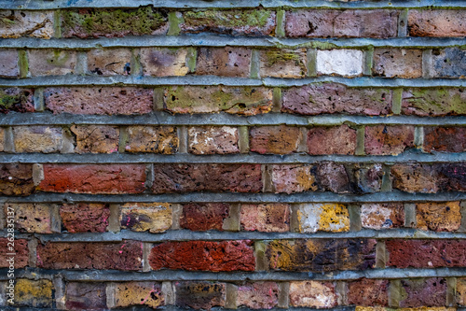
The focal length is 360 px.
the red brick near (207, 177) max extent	8.5 inches.
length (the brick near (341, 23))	8.7 inches.
